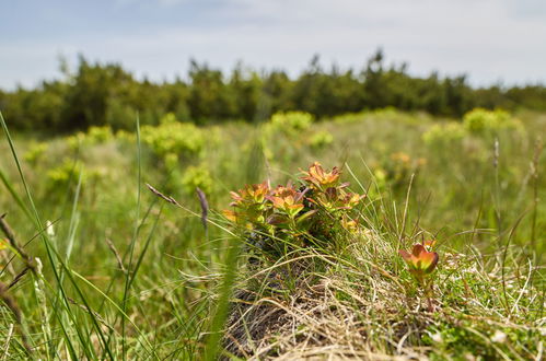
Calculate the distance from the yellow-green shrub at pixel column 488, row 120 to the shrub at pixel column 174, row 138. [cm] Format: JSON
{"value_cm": 226.4}

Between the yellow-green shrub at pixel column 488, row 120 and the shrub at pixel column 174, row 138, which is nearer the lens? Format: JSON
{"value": "shrub"}

